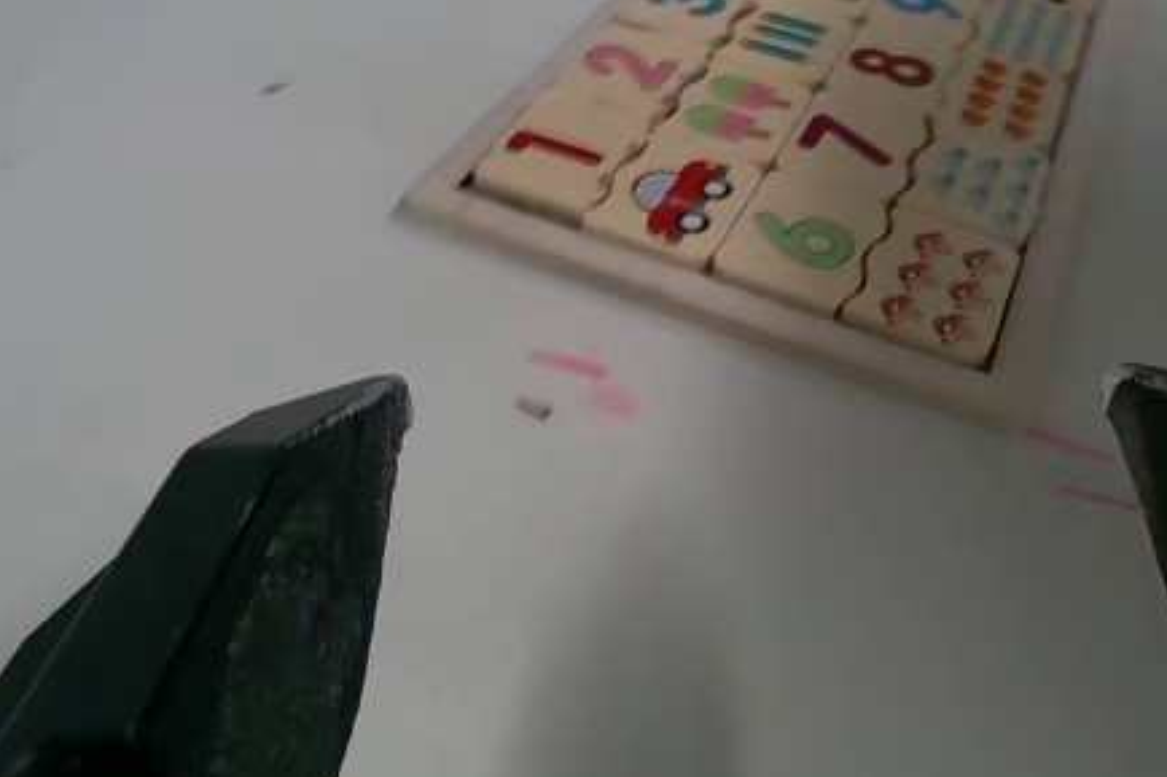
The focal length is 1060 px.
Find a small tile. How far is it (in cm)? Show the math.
Location: (676, 202)
Edges: (615, 177), (734, 220)
Apparent span = sqrt((734 - 615)^2 + (220 - 177)^2) = 127 px
True span ≈ 2.7 cm
Distance from the camera = focal length * true span / apparent span = 1060 * 2.7 / 127 = 22.5 cm
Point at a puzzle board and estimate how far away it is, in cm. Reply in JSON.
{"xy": [813, 138], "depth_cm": 24.0}
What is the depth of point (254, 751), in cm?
6.6
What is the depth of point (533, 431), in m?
0.18
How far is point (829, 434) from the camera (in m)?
0.18
